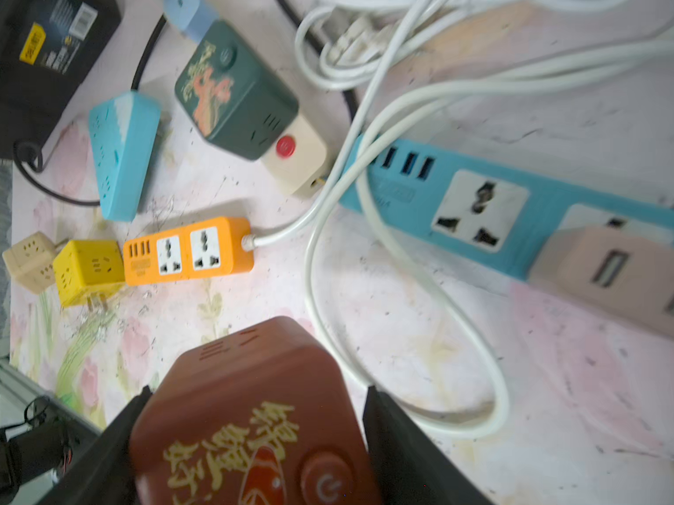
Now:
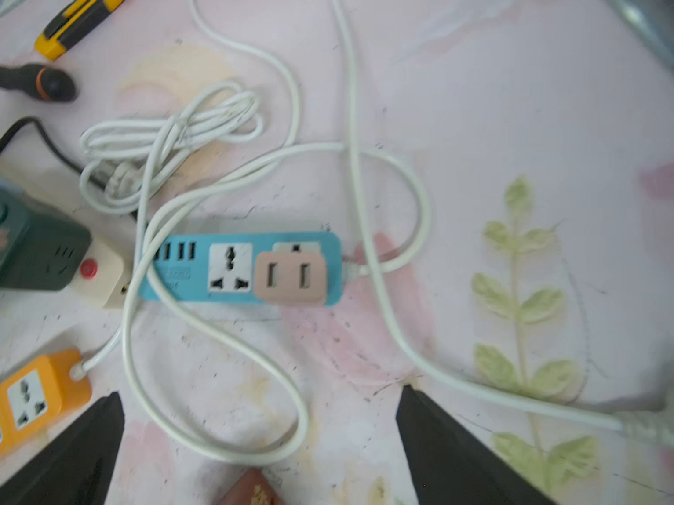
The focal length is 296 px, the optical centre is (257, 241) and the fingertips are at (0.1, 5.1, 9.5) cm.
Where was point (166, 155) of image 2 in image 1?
[429, 15]
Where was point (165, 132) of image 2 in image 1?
out of view
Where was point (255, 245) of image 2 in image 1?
[535, 193]
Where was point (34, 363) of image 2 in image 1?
[215, 220]
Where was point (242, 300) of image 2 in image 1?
[474, 257]
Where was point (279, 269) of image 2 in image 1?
[630, 265]
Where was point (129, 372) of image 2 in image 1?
[305, 273]
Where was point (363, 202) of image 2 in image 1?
out of view
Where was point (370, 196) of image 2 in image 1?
out of view
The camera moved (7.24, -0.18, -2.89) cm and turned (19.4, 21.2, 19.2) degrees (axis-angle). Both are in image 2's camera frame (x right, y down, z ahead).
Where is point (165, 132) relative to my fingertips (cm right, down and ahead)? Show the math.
In image 1: out of view, so can't triangulate
Depth by eye: about 25.5 cm
Right of the camera: about -7.9 cm
Down from the camera: about -8.8 cm
From the fingertips = (right, down, depth) - fingertips = (-7.9, -8.8, 25.5) - (0.1, 5.1, 9.5) = (-8.0, -13.9, 16.0) cm
Is that point where the fingertips would close? no
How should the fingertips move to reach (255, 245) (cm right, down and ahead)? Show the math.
In image 1: (535, 193)
Lens distortion: small
Corrected for the turn = (535, 193) rotated by (-19.4, -21.2, -19.2) degrees = (365, 240)
Parallax in x = 365 - 255 = 110 px
Pixels from centre = 365 - 257 = 108 px
Depth = (focal length * move right - pixels from centre * move ahead) / parallax = (296 * 7.24 - 108 * (-2.89)) / 110 = (2143.04 - (-312.12)) / 110 = 2455.16 / 110 = 22.3 cm
Right of the camera = (x - centre x) * depth / focal length = (255 - 257) * 22.3 / 296 = -0.2 cm
Down from the camera = (y - centre y) * depth / focal length = (245 - 241) * 22.3 / 296 = 0.3 cm
From the fingertips = (right, down, depth) - fingertips = (-0.2, 0.3, 22.3) - (0.1, 5.1, 9.5) = (-0.3, -4.8, 12.8) cm
Is that point where the fingertips would close? no
